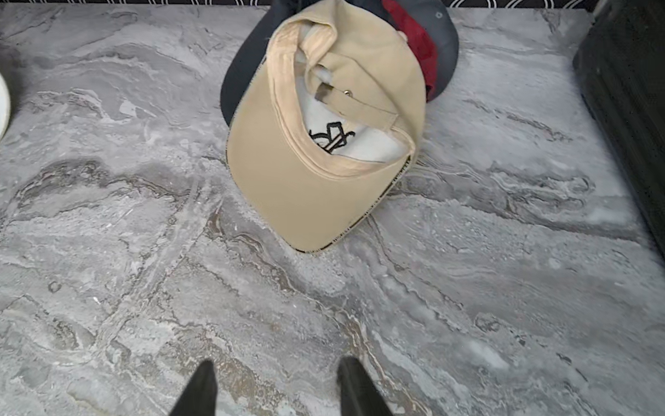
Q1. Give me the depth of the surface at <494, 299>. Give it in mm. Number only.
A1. 390

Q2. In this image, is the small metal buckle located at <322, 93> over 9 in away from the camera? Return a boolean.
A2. True

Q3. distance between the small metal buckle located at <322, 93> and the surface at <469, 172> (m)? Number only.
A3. 0.195

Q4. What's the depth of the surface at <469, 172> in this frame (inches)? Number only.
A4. 17.8

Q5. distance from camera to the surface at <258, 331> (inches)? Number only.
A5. 14.2

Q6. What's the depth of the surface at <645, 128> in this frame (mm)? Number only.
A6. 365

